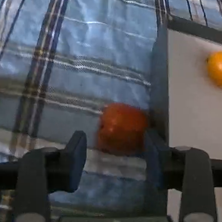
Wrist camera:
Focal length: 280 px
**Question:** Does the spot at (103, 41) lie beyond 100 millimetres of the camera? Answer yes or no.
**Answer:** Yes

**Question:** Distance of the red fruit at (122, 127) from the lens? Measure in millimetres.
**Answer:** Relative to the camera, the red fruit at (122, 127) sits at a depth of 176 millimetres.

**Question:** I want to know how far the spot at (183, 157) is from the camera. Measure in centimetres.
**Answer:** The range from the camera to the spot at (183, 157) is 9.7 centimetres.

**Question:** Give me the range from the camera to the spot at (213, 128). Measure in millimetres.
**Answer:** The spot at (213, 128) has a depth from the camera of 218 millimetres.

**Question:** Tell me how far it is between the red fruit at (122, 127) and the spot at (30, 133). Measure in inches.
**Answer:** Measured point to point, the red fruit at (122, 127) and the spot at (30, 133) are 2.4 inches apart.

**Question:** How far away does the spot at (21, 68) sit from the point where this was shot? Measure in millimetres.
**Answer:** The distance from the camera to the spot at (21, 68) is 210 millimetres.

